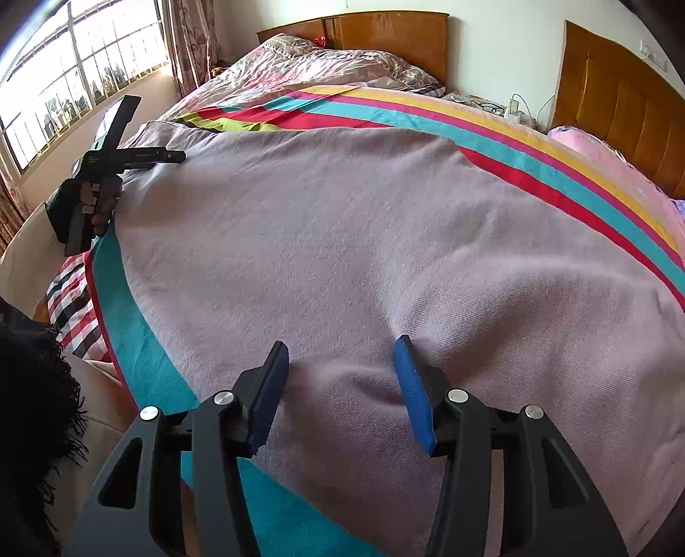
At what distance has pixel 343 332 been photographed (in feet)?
0.414

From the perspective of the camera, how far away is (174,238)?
0.185 m

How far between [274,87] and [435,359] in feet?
4.978

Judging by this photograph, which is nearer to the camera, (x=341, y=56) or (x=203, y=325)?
(x=203, y=325)

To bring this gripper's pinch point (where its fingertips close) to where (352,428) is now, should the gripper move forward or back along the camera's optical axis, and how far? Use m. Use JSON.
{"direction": "back", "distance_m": 0.031}

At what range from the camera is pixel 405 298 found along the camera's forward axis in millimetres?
132

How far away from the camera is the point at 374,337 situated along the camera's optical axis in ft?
0.404

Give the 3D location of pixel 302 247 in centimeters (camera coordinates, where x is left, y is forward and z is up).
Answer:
(2.6, 16.1, 2.2)

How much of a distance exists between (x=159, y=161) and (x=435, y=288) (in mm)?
351

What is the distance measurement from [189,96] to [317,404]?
6.138 ft

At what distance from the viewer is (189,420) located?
0.067m

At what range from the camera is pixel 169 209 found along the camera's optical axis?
0.212 meters

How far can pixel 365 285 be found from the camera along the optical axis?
0.458 ft

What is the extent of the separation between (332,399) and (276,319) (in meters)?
0.051

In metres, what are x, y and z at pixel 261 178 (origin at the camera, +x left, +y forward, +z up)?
(0.073, 0.214, 0.093)

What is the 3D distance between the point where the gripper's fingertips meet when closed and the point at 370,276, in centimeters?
4.4

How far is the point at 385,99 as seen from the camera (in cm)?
35.6

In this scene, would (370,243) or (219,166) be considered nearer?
(370,243)

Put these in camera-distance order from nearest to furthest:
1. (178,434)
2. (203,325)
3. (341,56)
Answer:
1. (178,434)
2. (203,325)
3. (341,56)

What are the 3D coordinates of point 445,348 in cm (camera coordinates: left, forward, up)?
(-4.7, 11.4, -3.0)

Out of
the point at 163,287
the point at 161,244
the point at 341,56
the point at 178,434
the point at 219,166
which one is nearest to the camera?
the point at 178,434

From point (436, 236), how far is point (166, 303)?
18.0cm

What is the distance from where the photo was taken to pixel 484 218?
0.159 metres

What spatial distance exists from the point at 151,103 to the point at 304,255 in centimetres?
242.7

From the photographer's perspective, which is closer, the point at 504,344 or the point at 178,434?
the point at 178,434

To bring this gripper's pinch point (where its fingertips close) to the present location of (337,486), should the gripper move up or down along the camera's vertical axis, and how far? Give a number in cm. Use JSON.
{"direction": "down", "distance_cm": 4.6}

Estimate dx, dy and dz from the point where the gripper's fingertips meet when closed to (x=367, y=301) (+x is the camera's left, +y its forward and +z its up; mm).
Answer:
(-10, 5, 27)
